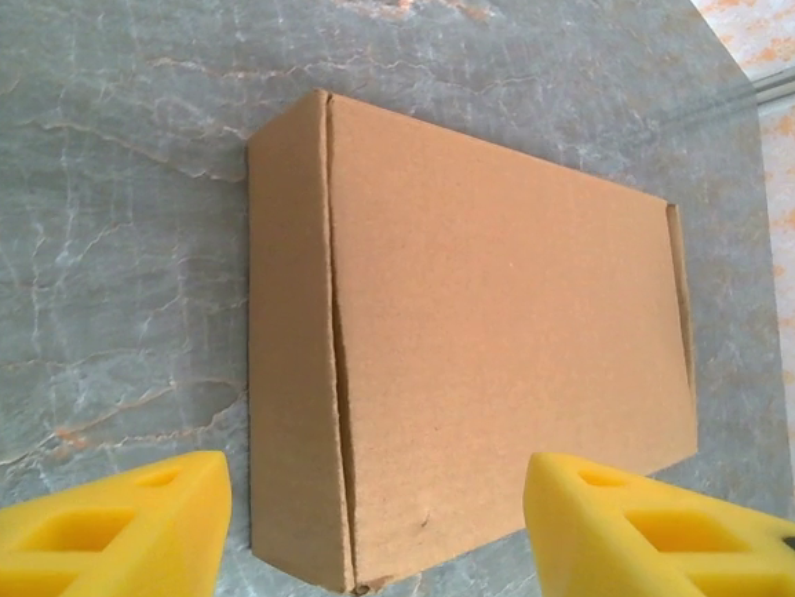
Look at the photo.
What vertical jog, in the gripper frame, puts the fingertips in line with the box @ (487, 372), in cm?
5 centimetres down.
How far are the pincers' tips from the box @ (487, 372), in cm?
~13 centimetres.
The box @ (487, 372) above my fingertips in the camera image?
Yes.
